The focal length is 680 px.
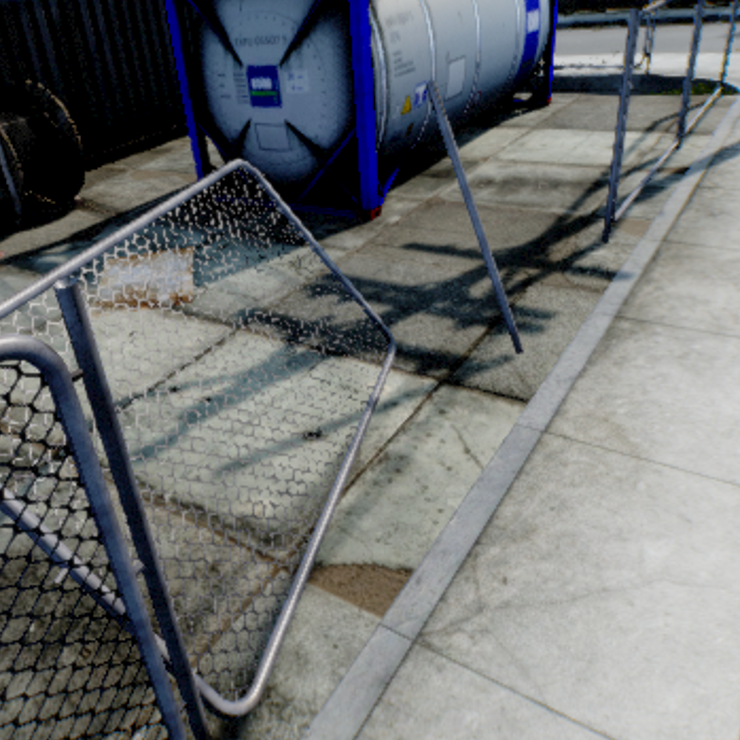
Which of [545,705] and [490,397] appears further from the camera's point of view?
[490,397]

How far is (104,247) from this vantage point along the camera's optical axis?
3.55 metres

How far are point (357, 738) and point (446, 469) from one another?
182 cm

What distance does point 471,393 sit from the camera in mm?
5152

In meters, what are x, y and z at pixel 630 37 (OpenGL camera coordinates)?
(2.34, 3.04, -6.35)

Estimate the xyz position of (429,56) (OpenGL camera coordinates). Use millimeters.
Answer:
(746, 4126, -8888)

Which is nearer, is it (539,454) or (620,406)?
(539,454)

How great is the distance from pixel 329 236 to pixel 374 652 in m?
5.68

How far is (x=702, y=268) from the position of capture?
22.1 ft

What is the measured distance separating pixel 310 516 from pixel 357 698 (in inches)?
47.2

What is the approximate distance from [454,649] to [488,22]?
9.64 meters

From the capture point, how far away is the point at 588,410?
193 inches

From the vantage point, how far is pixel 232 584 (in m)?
3.69

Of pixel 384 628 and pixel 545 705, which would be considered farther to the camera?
pixel 384 628

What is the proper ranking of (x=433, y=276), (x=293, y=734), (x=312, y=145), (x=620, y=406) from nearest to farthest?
(x=293, y=734) < (x=620, y=406) < (x=433, y=276) < (x=312, y=145)

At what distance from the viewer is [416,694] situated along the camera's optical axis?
3.14 metres

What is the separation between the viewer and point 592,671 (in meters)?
3.23

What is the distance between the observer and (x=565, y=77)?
15970mm

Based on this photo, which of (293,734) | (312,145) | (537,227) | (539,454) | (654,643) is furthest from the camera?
(312,145)

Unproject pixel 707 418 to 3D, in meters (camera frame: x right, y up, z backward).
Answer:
(2.21, -0.31, -4.77)

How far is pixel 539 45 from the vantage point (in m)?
12.4

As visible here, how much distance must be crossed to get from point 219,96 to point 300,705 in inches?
312

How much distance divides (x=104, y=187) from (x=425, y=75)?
5.49 m
